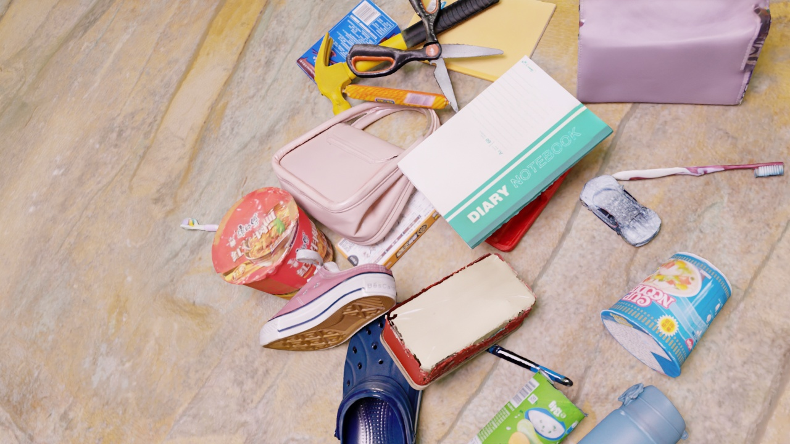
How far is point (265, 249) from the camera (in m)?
0.71
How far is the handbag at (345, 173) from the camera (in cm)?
78.9
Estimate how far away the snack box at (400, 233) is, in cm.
77.8
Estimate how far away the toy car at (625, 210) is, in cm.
69.1
